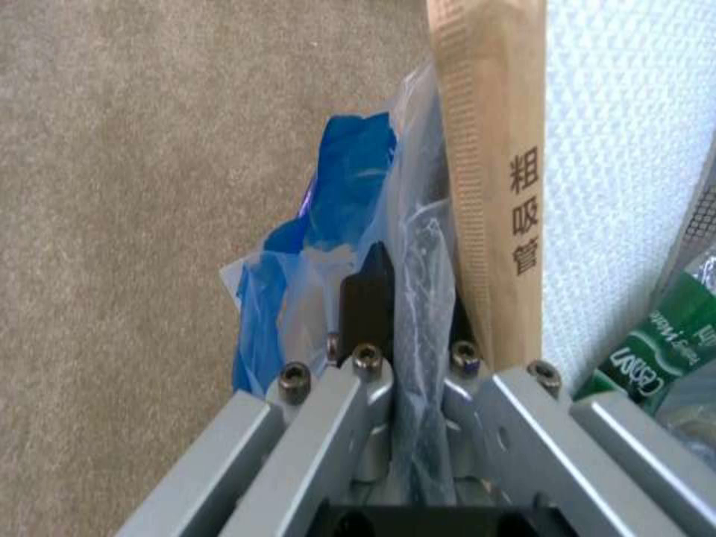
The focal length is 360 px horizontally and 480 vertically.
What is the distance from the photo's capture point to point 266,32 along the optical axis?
1.604 ft

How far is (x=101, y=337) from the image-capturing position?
1.070 feet

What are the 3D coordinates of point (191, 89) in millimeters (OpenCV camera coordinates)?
(-198, -164, 432)

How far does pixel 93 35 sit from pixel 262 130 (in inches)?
8.59

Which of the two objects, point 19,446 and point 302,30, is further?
point 302,30

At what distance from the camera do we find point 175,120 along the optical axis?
0.414 m

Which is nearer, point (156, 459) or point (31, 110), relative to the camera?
point (156, 459)

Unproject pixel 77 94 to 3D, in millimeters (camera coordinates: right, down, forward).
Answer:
(-310, -147, 397)

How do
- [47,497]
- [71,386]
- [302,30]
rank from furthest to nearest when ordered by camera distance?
[302,30]
[71,386]
[47,497]

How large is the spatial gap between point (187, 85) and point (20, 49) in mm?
176

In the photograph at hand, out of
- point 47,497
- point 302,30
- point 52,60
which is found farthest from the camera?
point 302,30

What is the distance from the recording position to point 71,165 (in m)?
0.370

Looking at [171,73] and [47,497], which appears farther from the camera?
[171,73]

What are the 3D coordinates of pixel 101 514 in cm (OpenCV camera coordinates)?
(-20.4, 14.5, 28.6)

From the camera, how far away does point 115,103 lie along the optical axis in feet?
1.325

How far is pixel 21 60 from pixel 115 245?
21.0cm

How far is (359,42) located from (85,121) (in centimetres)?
35.1

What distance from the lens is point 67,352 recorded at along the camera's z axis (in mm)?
316

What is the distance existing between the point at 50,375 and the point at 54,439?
0.042 m

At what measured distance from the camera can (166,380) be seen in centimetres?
32.7

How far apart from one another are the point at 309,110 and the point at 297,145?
4.7cm

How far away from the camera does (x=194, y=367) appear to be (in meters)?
0.336

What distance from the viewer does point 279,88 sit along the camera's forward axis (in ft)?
1.517
